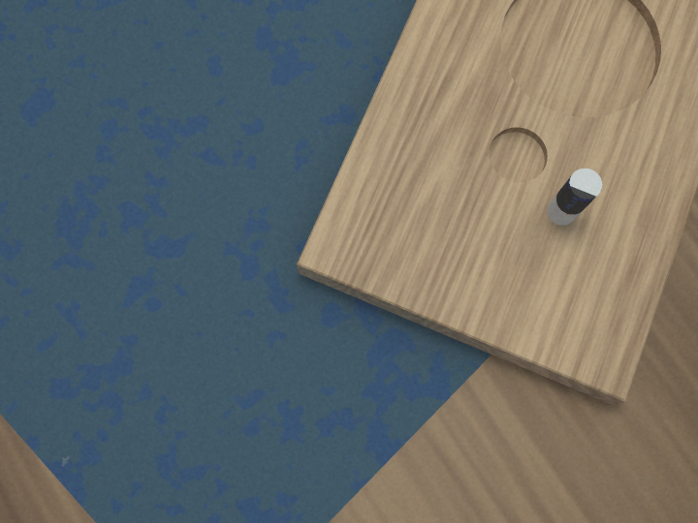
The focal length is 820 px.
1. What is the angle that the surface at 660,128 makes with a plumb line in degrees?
~90 degrees
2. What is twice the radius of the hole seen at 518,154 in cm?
~2 cm
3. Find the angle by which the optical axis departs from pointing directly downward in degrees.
~14 degrees
